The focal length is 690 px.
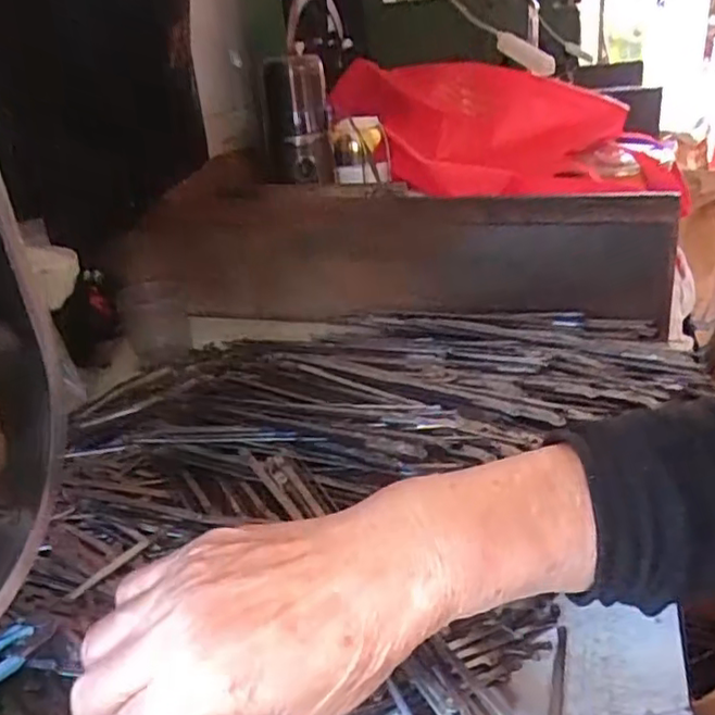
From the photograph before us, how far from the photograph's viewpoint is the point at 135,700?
221 mm

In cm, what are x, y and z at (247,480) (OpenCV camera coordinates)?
(-5.9, 6.6, 37.1)

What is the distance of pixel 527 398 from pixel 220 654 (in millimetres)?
270

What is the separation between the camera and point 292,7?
2.989 feet

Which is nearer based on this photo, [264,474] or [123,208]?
[264,474]

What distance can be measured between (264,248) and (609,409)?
35.1 cm

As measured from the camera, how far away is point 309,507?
348 mm

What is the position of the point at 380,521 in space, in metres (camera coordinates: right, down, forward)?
(0.008, 0.059, 0.249)

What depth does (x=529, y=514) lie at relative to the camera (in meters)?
0.255

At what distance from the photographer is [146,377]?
21.17 inches

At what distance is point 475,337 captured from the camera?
0.521m

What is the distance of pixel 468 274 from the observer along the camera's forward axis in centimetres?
58.4

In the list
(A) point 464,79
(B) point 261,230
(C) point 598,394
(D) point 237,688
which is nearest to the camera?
(D) point 237,688

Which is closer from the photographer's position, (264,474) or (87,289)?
(264,474)

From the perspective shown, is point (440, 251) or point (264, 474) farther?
point (440, 251)

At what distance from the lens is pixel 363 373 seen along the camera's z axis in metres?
0.470

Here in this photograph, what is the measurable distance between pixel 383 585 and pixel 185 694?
0.229 feet

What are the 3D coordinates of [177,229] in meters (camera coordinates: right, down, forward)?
(-0.171, -0.121, 0.655)

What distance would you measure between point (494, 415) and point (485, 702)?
17.9 centimetres

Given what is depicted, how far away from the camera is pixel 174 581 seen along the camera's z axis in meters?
0.235

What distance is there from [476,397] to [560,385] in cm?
5.7

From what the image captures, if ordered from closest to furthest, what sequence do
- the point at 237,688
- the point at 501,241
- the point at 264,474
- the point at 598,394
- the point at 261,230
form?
the point at 237,688
the point at 264,474
the point at 598,394
the point at 501,241
the point at 261,230

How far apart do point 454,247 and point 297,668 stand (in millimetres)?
421
